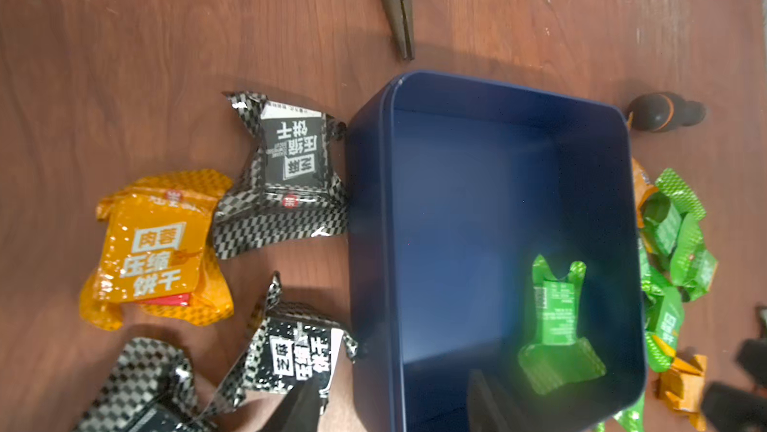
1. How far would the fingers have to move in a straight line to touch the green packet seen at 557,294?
18.3cm
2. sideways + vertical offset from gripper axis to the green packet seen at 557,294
right by 11.6cm / down by 7.5cm
